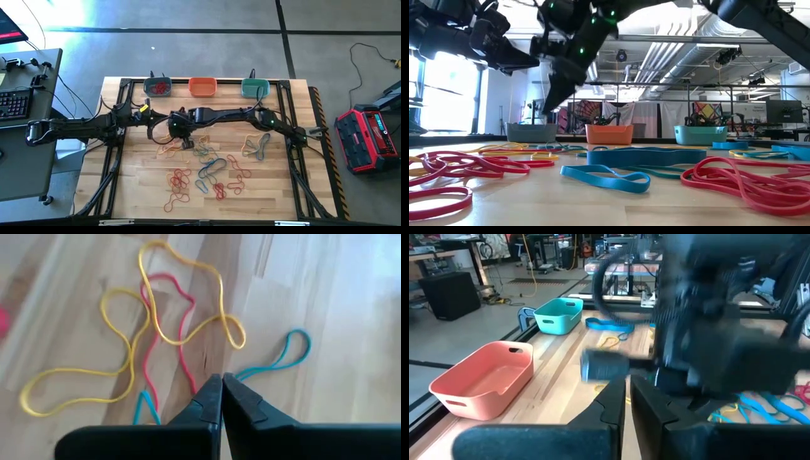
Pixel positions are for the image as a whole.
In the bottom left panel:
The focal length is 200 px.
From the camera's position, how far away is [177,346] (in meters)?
0.178

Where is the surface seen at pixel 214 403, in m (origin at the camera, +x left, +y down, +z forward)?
(-0.003, 0.019, 0.070)

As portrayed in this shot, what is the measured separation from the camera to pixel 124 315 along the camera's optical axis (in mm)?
173

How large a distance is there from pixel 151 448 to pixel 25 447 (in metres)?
0.176

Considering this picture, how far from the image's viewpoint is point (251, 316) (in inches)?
7.63

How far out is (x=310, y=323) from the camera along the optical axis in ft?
0.670

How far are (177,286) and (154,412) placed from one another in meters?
0.112

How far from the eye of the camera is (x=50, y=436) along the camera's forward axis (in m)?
0.151

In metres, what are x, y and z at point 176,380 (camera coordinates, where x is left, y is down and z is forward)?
(0.024, 0.028, 0.174)

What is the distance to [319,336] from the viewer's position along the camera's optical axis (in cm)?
20.4

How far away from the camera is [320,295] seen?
0.691 ft

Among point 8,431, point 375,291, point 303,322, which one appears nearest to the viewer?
point 8,431

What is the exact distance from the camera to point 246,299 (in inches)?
7.69

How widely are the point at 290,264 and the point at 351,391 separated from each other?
0.468 feet

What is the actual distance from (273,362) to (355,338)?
0.322 ft

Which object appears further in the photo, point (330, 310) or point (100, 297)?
point (330, 310)

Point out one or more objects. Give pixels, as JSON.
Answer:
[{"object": "red band", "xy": [169, 328]}, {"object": "blue band", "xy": [291, 350]}, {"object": "yellow band", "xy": [187, 297]}]

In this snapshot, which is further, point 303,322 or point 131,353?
point 303,322
